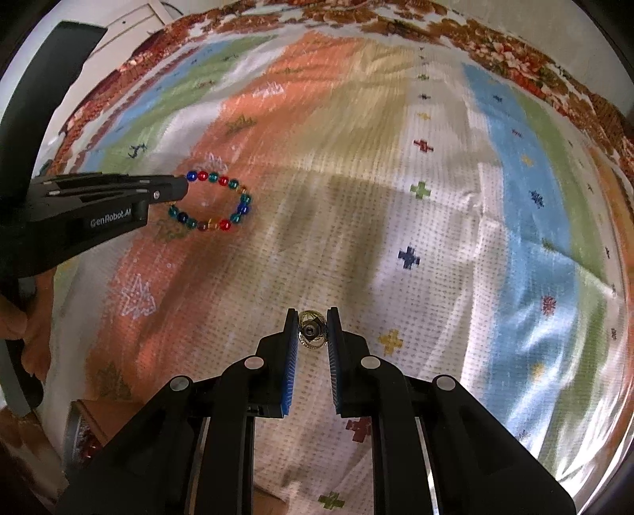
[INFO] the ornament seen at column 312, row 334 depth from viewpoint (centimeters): 12
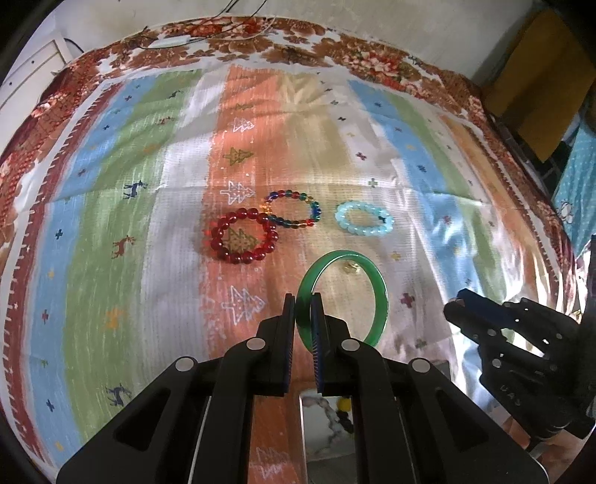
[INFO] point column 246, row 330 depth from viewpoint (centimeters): 20
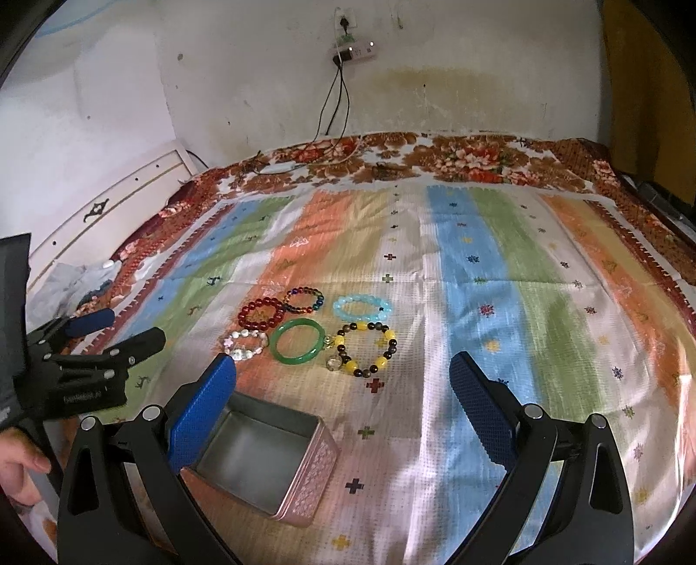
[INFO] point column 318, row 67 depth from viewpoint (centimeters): 80
